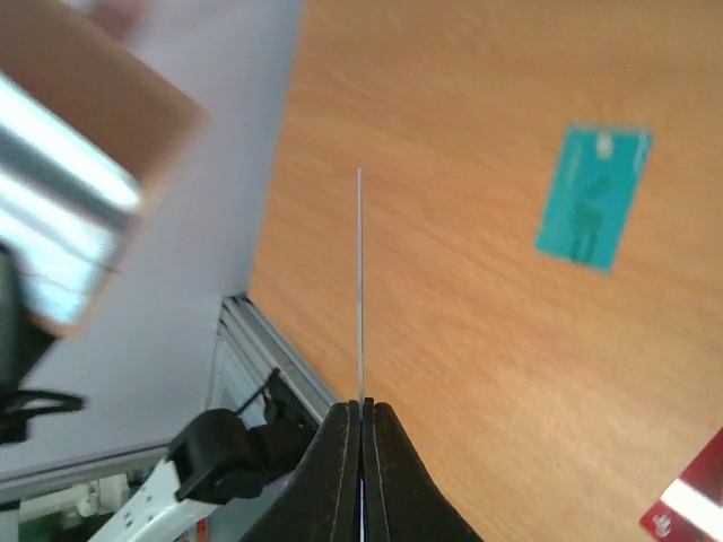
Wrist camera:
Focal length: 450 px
A crop window starts centred on the image; to move it farther from the red card seen at (x=686, y=514), should it slide right or left?
Left.
If the photo is trimmed a little at a time from the bottom, which of the red card seen at (x=686, y=514) or the blue card seen at (x=601, y=166) gets cut off first?
The red card.
For the slowest grab of the red card seen at (x=686, y=514), should the gripper parked at the left or right edge of the picture be used?
Left.
